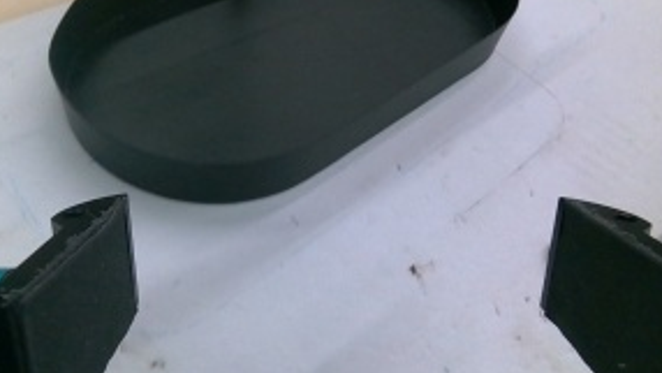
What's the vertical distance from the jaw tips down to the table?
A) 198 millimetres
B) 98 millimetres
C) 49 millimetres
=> B)
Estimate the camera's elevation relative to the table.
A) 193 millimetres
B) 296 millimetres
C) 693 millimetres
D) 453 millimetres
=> A)
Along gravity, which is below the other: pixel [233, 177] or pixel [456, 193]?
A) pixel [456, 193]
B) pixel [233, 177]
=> A)
